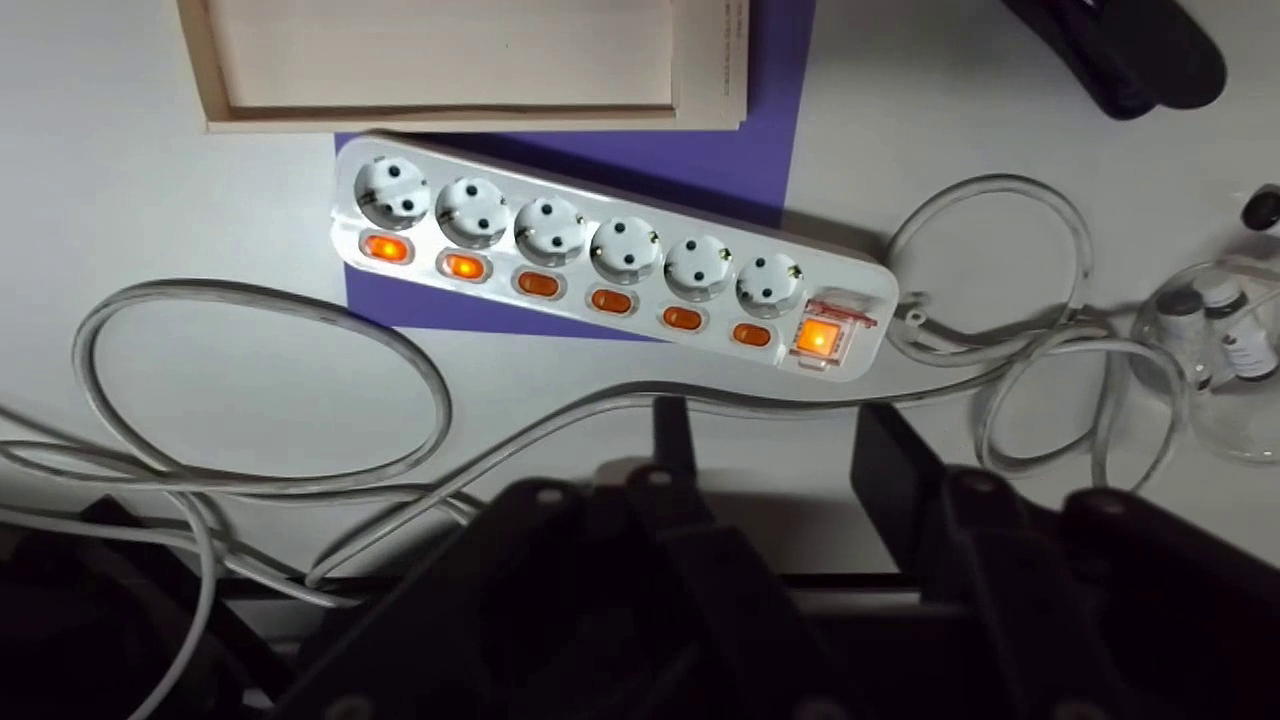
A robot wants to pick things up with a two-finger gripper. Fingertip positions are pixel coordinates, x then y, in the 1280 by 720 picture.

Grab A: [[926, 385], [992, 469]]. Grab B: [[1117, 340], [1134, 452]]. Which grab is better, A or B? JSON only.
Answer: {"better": "B", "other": "slips"}

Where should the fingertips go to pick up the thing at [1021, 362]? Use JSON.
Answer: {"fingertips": [[1062, 357], [1139, 447]]}

